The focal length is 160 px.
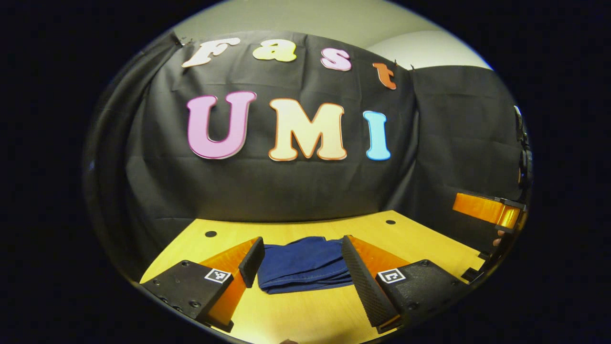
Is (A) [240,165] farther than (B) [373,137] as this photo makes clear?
No

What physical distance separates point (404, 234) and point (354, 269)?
0.617 metres

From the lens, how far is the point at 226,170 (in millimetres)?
543

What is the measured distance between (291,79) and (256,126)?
11.65 inches

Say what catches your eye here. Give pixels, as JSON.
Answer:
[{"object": "jeans", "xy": [305, 264]}, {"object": "table", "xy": [310, 316]}]

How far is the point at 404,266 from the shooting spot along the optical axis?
6.3 centimetres

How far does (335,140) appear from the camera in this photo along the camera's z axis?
641 millimetres

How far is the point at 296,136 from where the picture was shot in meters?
0.591

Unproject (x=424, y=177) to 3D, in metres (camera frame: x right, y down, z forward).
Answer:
(0.719, 0.012, 0.717)

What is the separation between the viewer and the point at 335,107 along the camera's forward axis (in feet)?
2.022

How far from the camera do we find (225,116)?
0.501m

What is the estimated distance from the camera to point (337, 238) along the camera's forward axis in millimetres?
550

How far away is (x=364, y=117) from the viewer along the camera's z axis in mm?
664

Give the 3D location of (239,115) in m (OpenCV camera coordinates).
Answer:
(-0.255, -0.261, 0.513)

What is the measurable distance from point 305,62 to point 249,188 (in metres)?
0.713

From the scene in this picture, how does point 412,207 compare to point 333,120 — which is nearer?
point 333,120

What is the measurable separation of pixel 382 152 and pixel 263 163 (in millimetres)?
591

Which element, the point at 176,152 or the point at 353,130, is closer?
the point at 176,152
